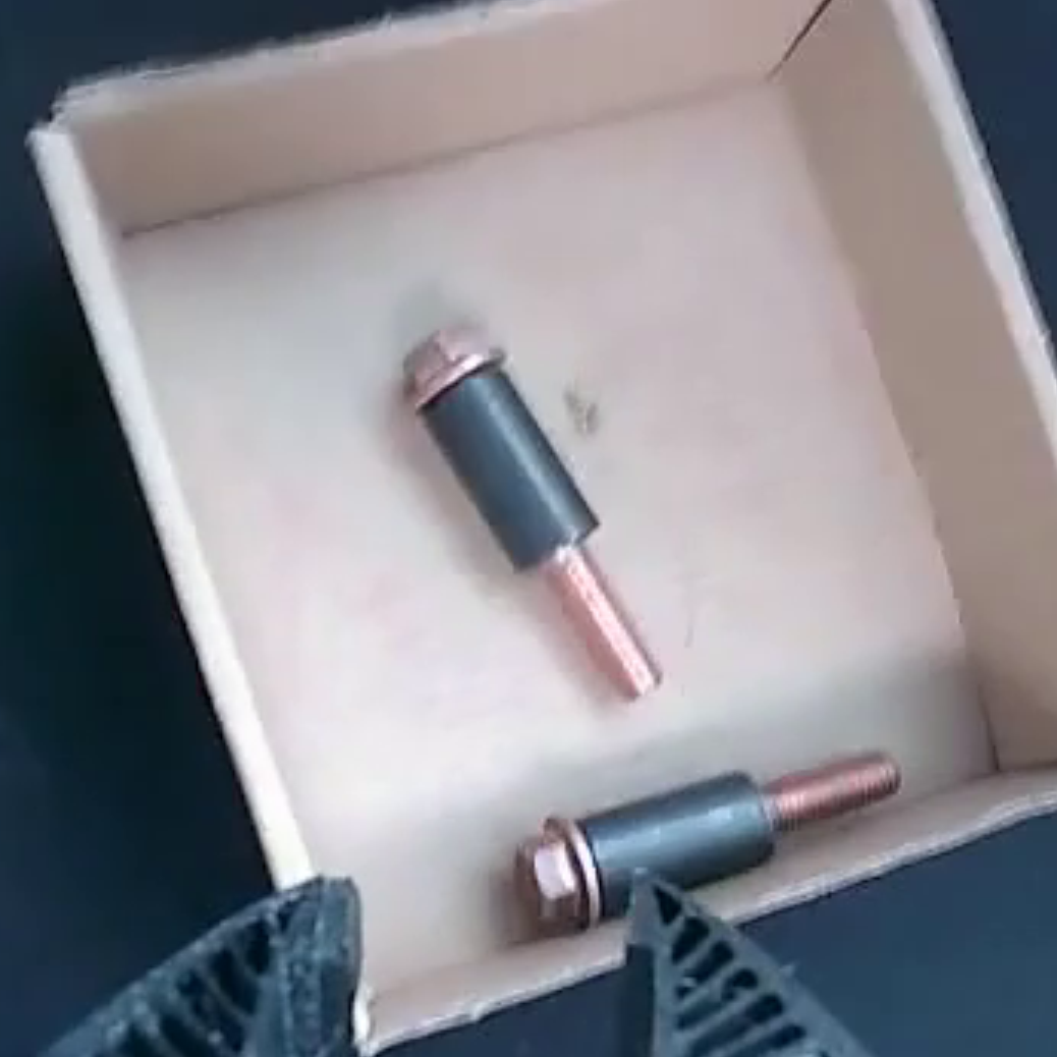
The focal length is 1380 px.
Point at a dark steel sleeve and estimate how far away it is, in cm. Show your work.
Position in the image: (496, 447)
Edge pixels: (456, 382), (559, 548)
Span in pixels = √((559 − 456)² + (548 − 382)²) = 195 px
Actual span ≈ 3.6 cm
Distance = focal length × actual span ÷ span in pixels = 1380 × 3.6 ÷ 195 = 25.5 cm
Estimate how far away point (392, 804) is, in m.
0.257
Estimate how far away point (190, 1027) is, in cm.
10.8
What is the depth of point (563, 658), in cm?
26.8
